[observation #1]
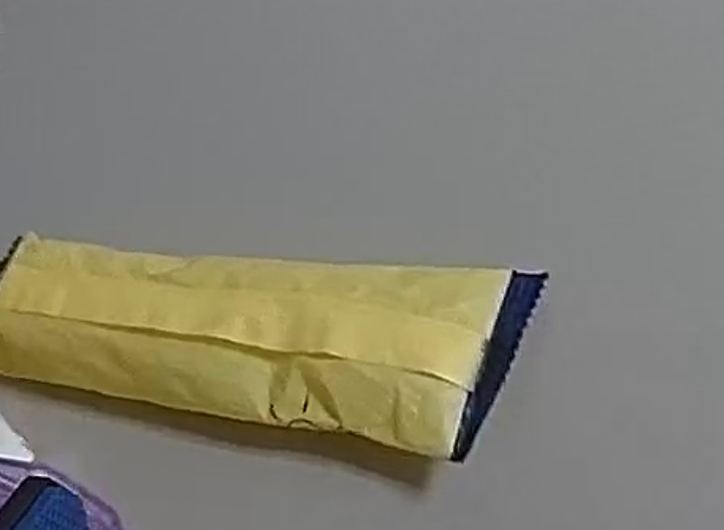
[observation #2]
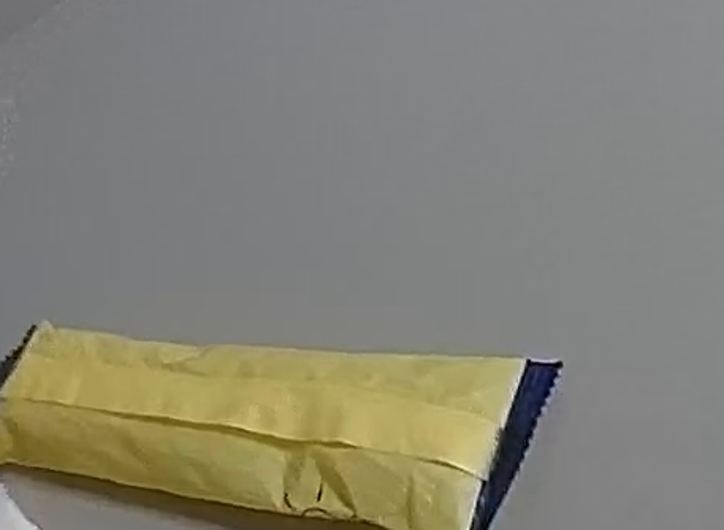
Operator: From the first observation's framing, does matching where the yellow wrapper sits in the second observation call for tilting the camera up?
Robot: Yes.
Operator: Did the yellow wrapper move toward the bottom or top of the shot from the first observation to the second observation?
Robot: Bottom.
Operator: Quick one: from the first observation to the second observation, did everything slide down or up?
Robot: Down.
